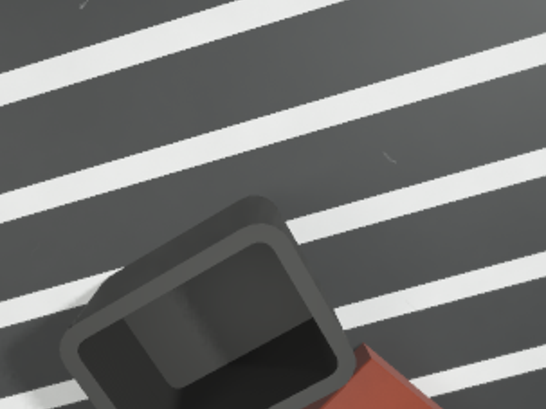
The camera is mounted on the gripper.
(1) Depth to the spot at (235, 105), please. (in inches)
Solution: 12.0 inches
(2) Give me the depth of the bin seen at (208, 339). (in inches)
Solution: 12.7 inches
(3) How far is the spot at (262, 190) from me, looking through this camera (inches)?
Solution: 12.4 inches
(4) How big is the depth gap between the spot at (480, 384) and the spot at (127, 9) (inches)?
Solution: 1.8 inches
(5) Give me the depth of the spot at (539, 173). (in inches)
Solution: 12.6 inches
